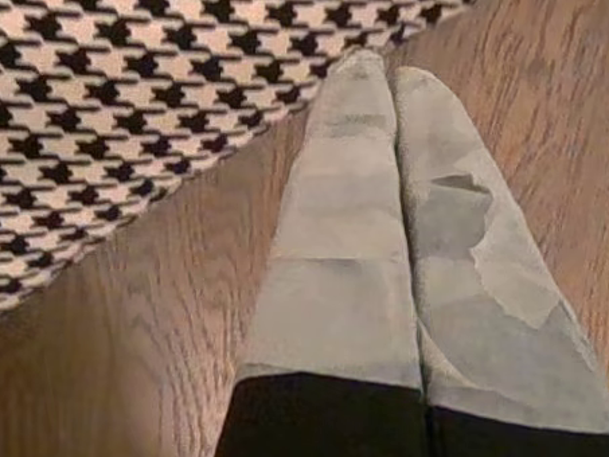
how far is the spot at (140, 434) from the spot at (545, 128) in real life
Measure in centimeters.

33.1 cm

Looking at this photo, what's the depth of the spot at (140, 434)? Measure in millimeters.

595 mm

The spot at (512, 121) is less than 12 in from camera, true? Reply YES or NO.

NO

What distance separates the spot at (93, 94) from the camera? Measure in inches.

16.1 in

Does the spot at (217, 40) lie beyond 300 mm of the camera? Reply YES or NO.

YES

